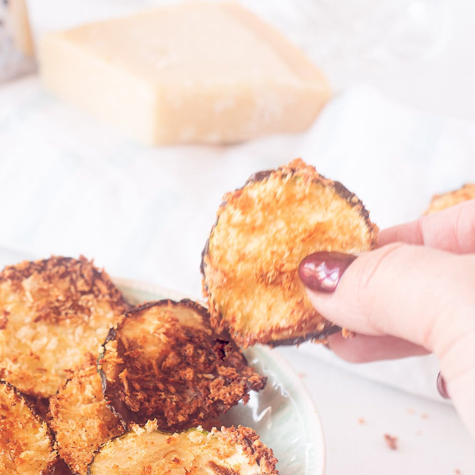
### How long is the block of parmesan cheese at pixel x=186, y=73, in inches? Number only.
5.1

